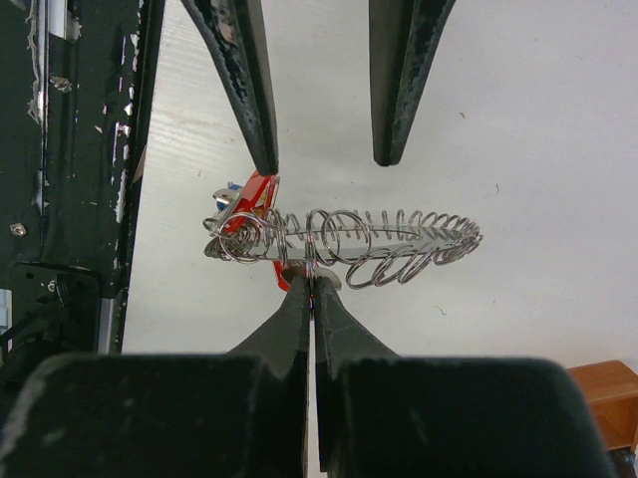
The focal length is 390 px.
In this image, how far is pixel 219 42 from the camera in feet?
0.239

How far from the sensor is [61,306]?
0.349 m

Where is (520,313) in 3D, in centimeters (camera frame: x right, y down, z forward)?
(22.1, 8.0, 42.3)

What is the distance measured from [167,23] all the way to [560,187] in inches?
14.46

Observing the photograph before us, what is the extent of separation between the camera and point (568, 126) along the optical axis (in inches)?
13.58

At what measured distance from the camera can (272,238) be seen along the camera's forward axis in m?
0.165

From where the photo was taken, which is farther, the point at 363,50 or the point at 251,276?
the point at 251,276

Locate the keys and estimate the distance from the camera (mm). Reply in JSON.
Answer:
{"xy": [249, 204], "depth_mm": 172}

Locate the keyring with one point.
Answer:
(399,244)

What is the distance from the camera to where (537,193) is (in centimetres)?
36.8

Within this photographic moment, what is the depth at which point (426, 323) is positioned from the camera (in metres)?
0.413

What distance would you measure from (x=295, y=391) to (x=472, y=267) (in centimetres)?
38.1

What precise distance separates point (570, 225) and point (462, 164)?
0.459ft

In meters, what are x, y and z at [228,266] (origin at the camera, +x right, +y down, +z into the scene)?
(-0.083, 0.024, 0.360)

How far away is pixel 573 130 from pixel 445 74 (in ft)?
0.446

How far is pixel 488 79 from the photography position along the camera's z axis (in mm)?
320

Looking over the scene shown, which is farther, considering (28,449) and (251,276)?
(251,276)

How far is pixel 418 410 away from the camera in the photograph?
32 mm

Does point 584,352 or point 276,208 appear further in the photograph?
point 584,352
